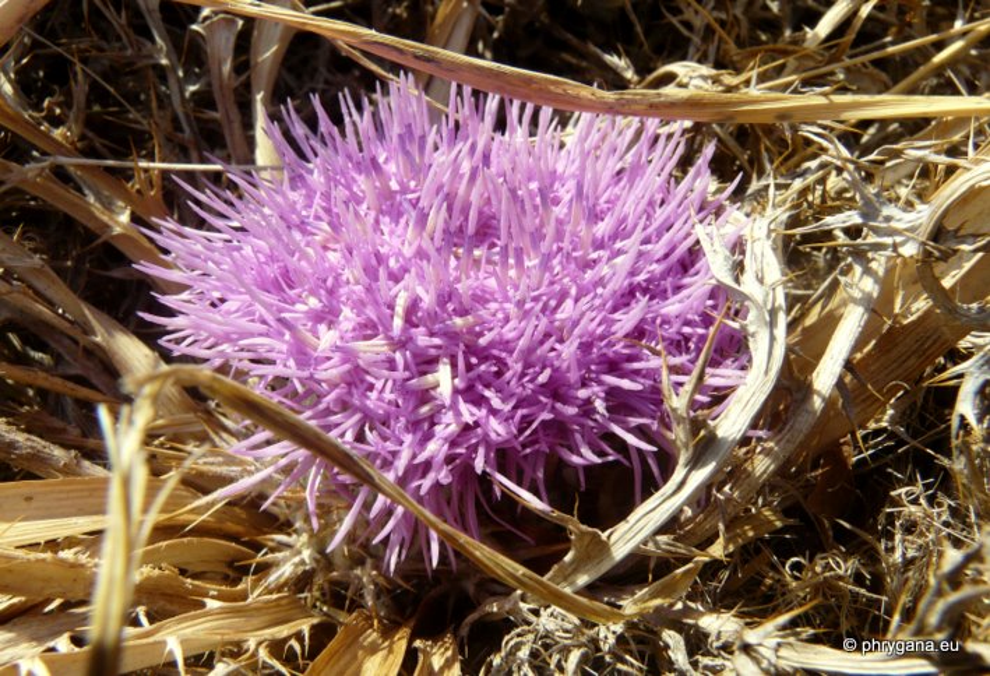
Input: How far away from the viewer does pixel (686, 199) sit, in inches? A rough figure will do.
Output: 6 in
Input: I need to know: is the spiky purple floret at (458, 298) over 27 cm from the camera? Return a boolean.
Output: False
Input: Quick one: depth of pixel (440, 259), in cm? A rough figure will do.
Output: 15 cm
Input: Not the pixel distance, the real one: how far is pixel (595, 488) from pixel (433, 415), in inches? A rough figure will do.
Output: 1 in
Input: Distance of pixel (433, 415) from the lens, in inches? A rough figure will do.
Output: 6 in
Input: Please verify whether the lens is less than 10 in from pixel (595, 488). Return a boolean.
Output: True
